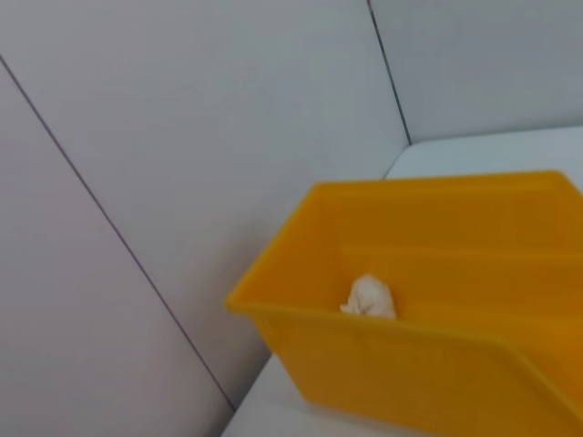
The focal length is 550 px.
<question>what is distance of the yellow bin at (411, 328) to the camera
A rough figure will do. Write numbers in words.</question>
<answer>twenty-nine centimetres</answer>
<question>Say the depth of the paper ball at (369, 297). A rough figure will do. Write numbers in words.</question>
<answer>forty-five centimetres</answer>
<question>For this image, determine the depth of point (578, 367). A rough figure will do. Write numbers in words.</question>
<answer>thirty-six centimetres</answer>
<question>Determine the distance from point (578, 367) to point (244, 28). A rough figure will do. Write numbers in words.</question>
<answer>thirty-six centimetres</answer>
